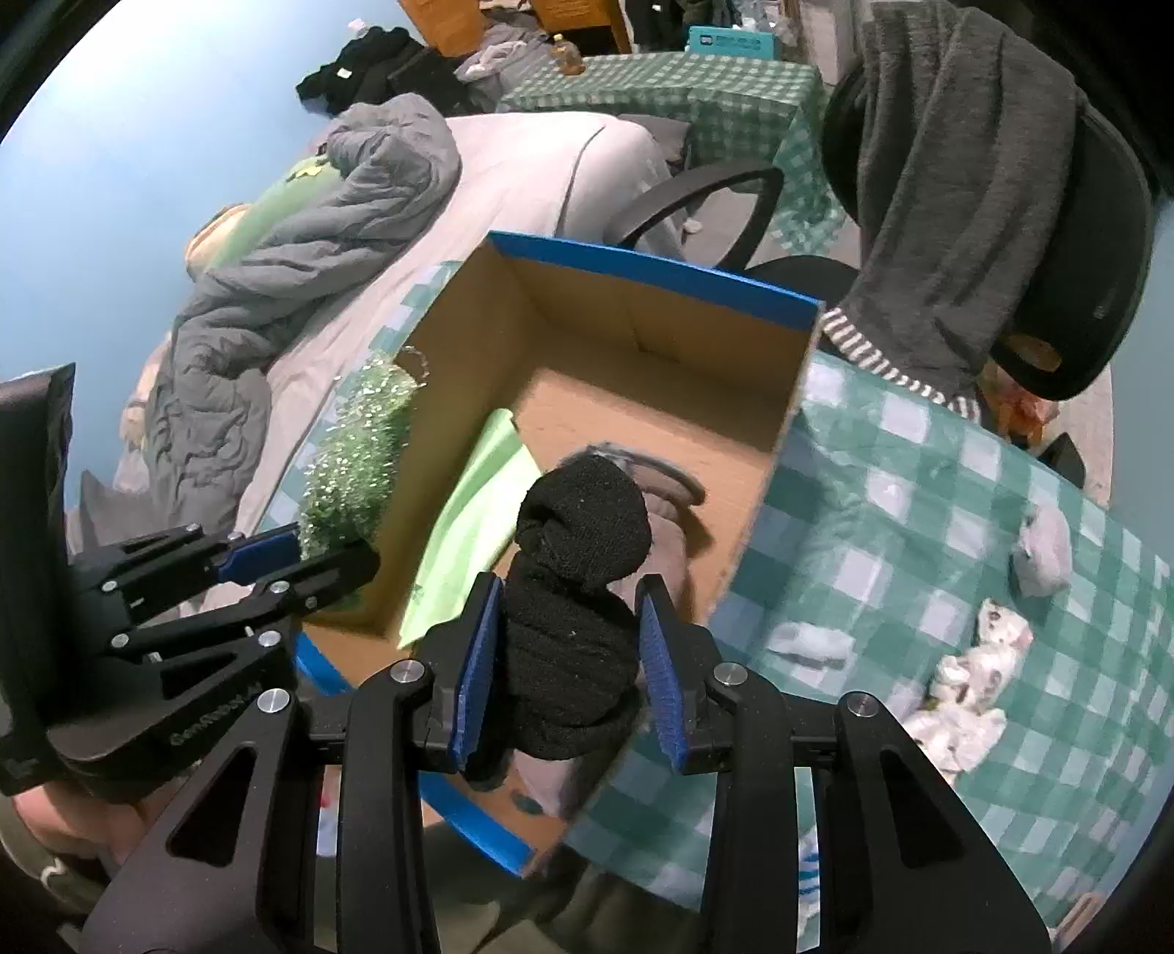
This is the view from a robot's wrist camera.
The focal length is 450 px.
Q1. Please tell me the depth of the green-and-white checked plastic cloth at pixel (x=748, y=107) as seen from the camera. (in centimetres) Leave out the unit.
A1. 93.2

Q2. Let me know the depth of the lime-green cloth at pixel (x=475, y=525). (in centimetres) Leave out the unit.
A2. 33.6

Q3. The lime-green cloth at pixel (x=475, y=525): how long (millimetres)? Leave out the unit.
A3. 171

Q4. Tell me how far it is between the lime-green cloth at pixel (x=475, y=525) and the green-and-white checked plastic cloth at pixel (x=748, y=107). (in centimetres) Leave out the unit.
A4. 141.5

